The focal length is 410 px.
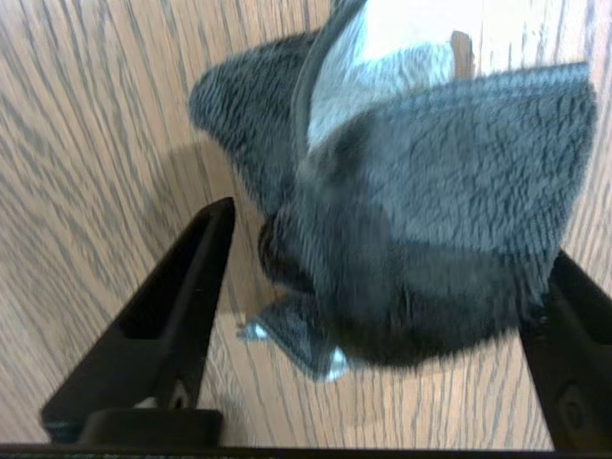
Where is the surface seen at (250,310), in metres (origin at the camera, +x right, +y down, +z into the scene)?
(-0.027, 0.039, 0.200)

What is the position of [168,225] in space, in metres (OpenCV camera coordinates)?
(-0.059, -0.002, 0.181)

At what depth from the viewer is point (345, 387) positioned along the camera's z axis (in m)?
0.228

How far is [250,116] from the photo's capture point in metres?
0.131

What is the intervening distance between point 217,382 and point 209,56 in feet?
0.546

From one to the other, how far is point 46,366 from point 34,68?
0.155 meters

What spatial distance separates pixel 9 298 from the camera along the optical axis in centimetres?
20.4

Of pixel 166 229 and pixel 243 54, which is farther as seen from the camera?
pixel 166 229

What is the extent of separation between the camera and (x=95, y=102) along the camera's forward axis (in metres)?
0.157

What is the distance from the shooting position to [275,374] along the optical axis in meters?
0.224

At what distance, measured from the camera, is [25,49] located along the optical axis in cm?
14.9

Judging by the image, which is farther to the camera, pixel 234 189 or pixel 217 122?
pixel 234 189

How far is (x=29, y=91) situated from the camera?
0.511ft

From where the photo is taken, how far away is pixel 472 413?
236 mm

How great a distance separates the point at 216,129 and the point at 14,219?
0.363 ft

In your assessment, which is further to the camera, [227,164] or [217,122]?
[227,164]

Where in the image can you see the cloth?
(429, 210)
